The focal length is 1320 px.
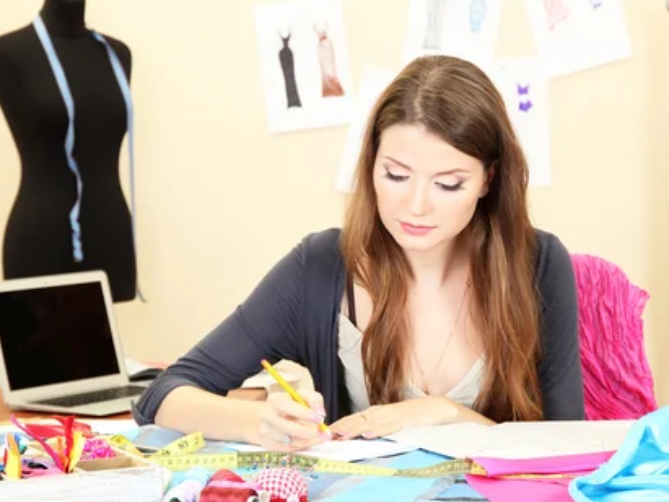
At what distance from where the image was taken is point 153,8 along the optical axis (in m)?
4.23

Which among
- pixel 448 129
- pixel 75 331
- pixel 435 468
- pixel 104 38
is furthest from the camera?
pixel 104 38

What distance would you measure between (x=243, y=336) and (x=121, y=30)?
2.18m

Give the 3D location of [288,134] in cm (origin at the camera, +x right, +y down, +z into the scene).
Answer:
(-15, -37, 424)

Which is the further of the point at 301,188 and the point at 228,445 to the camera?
the point at 301,188

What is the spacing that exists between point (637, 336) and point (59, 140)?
5.33ft

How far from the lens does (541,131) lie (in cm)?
413

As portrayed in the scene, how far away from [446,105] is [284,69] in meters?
2.10

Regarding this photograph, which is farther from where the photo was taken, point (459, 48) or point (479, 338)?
point (459, 48)

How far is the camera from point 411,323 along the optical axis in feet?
7.70

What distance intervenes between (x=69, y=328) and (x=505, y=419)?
115cm

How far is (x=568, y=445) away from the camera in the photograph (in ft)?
5.90

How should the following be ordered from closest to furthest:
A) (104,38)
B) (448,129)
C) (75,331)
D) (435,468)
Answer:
1. (435,468)
2. (448,129)
3. (75,331)
4. (104,38)

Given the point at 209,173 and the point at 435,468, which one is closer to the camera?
the point at 435,468

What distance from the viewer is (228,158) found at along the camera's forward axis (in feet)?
13.9

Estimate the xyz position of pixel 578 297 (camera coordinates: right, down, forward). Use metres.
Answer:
(0.49, 0.09, 2.64)

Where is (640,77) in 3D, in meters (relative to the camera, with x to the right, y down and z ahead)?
(0.95, -0.54, 4.09)

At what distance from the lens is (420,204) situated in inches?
84.0

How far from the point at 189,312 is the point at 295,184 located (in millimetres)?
538

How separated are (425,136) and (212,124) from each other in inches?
84.7

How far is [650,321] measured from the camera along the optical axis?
163 inches

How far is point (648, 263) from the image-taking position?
4115 millimetres

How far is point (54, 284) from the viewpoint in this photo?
2980mm
